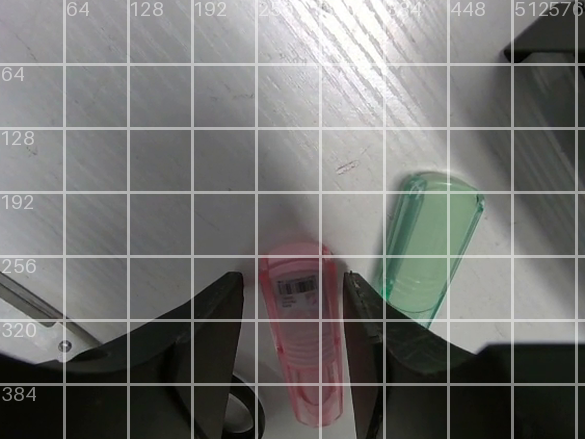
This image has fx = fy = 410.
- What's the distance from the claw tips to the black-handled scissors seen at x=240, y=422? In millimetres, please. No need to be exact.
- 78 millimeters
